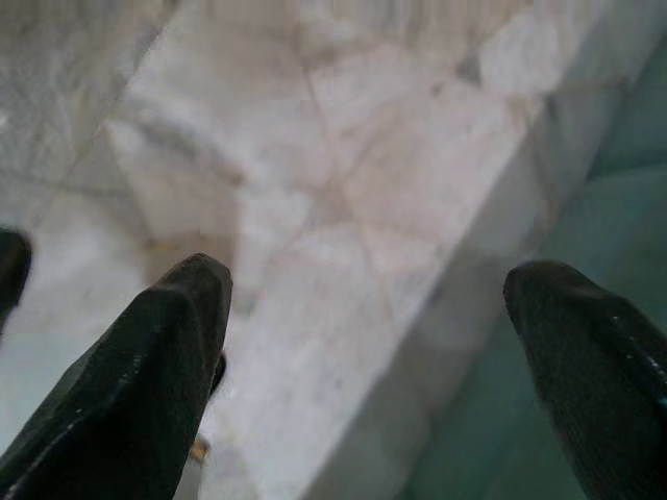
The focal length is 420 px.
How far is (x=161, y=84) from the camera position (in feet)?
2.03

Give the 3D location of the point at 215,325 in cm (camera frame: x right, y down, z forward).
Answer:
(-2.5, 1.7, 9.0)

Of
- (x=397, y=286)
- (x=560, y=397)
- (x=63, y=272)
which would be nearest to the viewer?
(x=560, y=397)

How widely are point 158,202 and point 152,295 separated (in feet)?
1.94

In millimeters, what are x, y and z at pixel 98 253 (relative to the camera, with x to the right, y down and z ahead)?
(-330, 13, 600)

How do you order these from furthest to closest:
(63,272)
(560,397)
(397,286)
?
(397,286), (63,272), (560,397)

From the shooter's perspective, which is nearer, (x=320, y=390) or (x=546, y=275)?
(x=546, y=275)

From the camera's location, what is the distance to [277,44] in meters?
0.65

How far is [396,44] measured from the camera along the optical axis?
0.69m

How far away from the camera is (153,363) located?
62 millimetres

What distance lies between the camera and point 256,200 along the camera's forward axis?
0.65m

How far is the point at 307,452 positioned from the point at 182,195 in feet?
1.47

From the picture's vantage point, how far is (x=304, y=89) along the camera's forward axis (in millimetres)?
664

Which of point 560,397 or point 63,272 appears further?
point 63,272

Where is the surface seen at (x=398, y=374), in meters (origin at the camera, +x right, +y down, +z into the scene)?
(0.110, 0.218, 0.713)

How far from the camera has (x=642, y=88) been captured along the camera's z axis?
748 millimetres

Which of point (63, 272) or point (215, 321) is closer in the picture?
point (215, 321)

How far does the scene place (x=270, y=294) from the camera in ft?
2.15

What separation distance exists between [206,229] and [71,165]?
0.20 meters

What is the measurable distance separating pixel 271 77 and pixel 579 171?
0.60m

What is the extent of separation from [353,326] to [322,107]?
351 millimetres

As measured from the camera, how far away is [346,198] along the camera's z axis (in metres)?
0.68

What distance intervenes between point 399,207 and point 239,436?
0.44 metres
